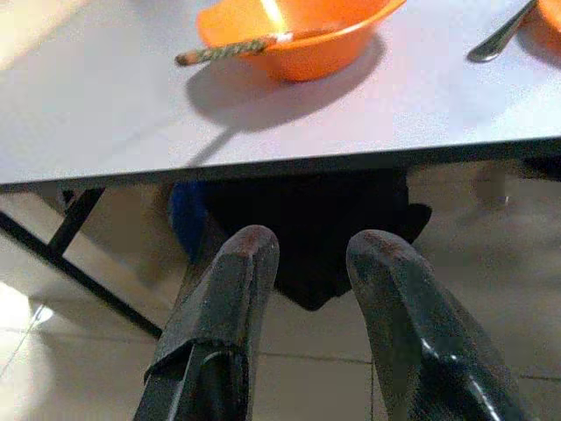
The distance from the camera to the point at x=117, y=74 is 46.3 centimeters.
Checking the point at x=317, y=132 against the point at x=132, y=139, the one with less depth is the point at x=317, y=132.
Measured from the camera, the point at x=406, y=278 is 6.9 centimeters away.
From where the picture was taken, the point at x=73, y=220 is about 66.7 centimeters away.
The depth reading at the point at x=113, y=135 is 35.6 centimeters.
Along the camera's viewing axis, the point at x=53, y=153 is 36.9 centimeters out.
